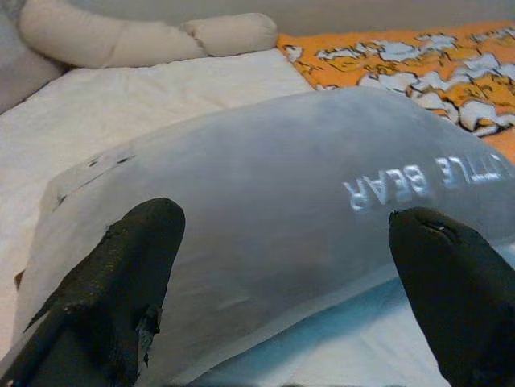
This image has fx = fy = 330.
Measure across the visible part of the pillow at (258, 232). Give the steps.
Real span ≈ 17.5 cm
Opposite edges: (208, 116), (297, 321)
Span in the image = sqrt((297 - 208)^2 + (321 - 116)^2) = 223 px
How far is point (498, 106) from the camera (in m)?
0.606
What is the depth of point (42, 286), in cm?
19.4
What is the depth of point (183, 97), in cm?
77.6
